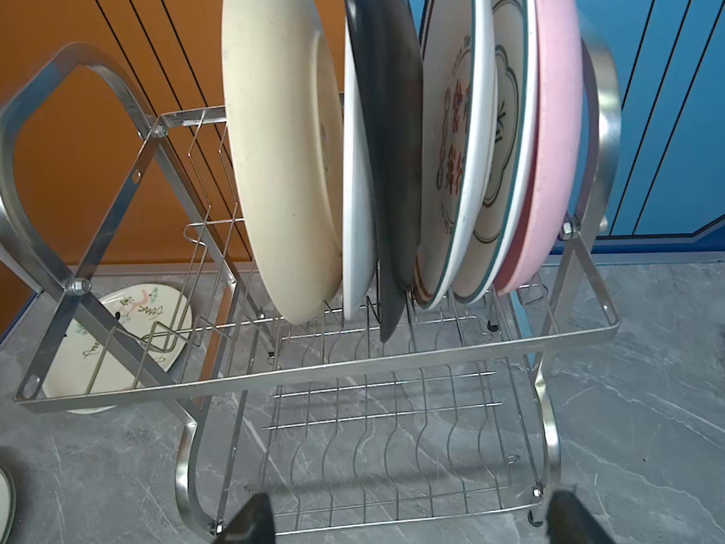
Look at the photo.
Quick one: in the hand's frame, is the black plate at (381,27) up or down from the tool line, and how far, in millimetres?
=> Move 90mm up.
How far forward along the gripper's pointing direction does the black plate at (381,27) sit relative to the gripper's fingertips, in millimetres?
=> The black plate at (381,27): 103mm.
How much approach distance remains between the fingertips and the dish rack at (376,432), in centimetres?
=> About 31.9cm.
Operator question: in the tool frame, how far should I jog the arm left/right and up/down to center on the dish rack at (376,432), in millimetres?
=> You'd move 37mm left and 312mm down.
